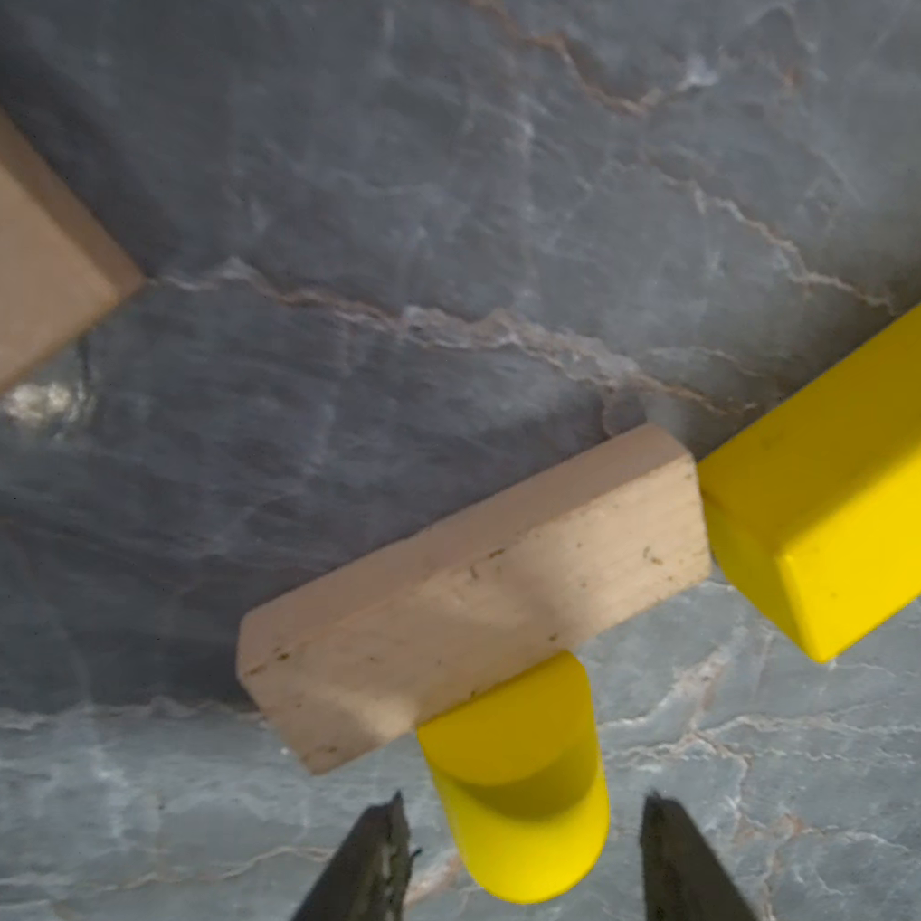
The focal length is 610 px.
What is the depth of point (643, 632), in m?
0.13
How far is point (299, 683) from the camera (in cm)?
9.0
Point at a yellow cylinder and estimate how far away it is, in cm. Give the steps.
Pixel: (511, 752)
Opposite edges: (447, 815), (600, 759)
Size in the image = √((600 - 447)² + (815 - 759)²) = 163 px
Actual size ≈ 2.6 cm
Distance from the camera = focal length · actual size / size in the image = 610 · 2.6 / 163 = 9.7 cm
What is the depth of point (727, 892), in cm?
7.3
